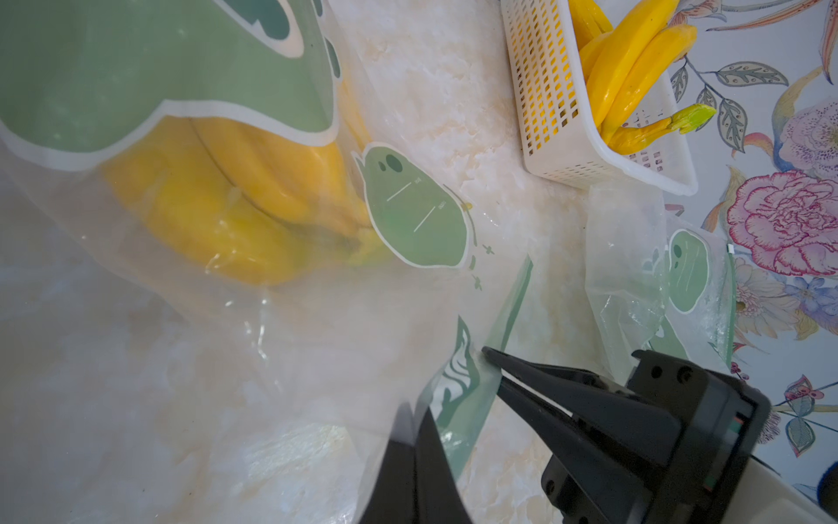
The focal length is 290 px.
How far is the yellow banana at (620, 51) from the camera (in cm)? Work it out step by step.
Actual span: about 3.6 cm
Opposite edges: (605, 42), (635, 61)
Span in pixels = sqrt((635 - 605)^2 + (61 - 42)^2) = 36 px
Distance = focal length * actual span / span in pixels = 290 * 3.6 / 36 = 29.0 cm
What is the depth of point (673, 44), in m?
0.325
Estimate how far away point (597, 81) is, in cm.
32.0
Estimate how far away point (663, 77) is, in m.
0.423
